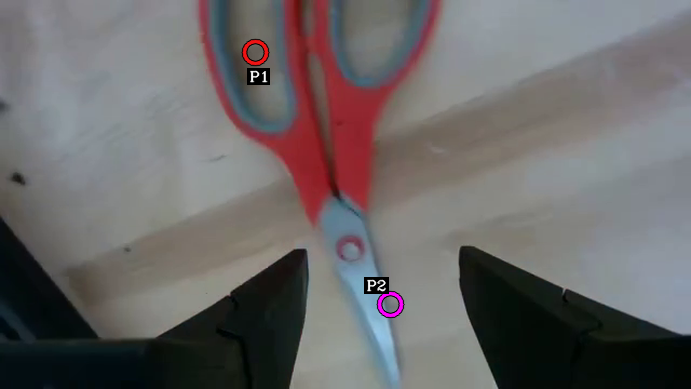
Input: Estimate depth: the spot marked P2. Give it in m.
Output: 0.143m
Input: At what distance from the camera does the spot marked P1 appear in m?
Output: 0.114m
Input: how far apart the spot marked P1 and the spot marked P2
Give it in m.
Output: 0.107m
